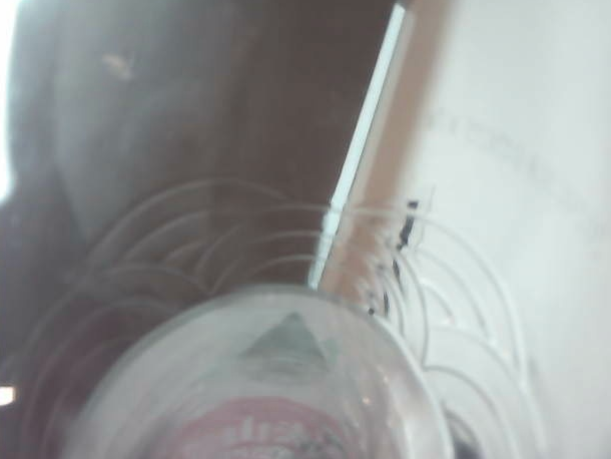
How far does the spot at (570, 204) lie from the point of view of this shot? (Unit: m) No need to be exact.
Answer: roughly 0.23 m
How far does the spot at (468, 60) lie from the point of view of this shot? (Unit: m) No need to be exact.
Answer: roughly 0.39 m
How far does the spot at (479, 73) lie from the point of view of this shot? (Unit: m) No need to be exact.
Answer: roughly 0.36 m
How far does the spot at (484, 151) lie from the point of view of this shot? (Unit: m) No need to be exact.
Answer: roughly 0.32 m
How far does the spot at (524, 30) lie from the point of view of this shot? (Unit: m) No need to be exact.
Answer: roughly 0.33 m
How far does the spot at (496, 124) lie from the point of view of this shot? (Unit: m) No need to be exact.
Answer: roughly 0.32 m
